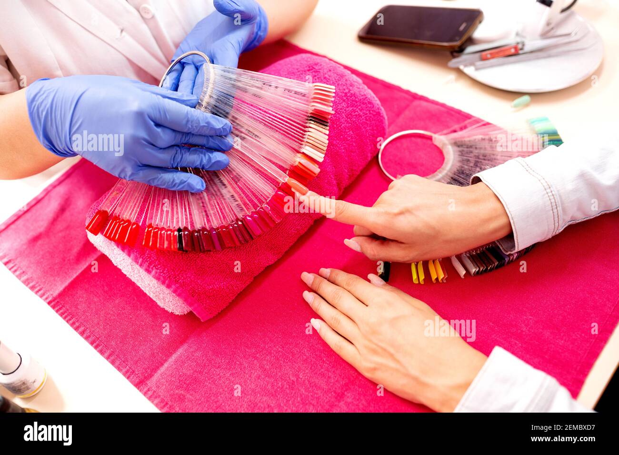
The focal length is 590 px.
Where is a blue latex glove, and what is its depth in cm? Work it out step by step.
Location: (128, 127)
Endpoints: (28, 101), (226, 157)
Span in pixels = sqrt((226 - 28)**2 + (157 - 101)**2) = 206 px
Real span ~ 18.7 cm
Depth = focal length * real span / span in pixels = 590 * 18.7 / 206 = 53.6 cm
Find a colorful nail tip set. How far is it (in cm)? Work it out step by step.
Location: (247, 176)
Endpoints: (129, 245), (333, 87)
Span in pixels = sqrt((333 - 129)**2 + (245 - 87)**2) = 258 px
Real span ~ 24.8 cm
Depth = focal length * real span / span in pixels = 590 * 24.8 / 258 = 56.7 cm
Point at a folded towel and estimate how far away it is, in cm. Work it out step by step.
Location: (262, 252)
Endpoints: (156, 301), (374, 96)
Span in pixels = sqrt((374 - 156)**2 + (301 - 96)**2) = 299 px
Real span ~ 29.4 cm
Depth = focal length * real span / span in pixels = 590 * 29.4 / 299 = 58.0 cm
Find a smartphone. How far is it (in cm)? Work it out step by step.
Location: (422, 26)
Endpoints: (359, 31), (480, 22)
Span in pixels = sqrt((480 - 359)**2 + (31 - 22)**2) = 121 px
Real span ~ 15.8 cm
Depth = focal length * real span / span in pixels = 590 * 15.8 / 121 = 77.0 cm
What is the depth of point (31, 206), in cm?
66.0
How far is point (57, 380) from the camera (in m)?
0.556
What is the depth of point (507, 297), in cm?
56.6
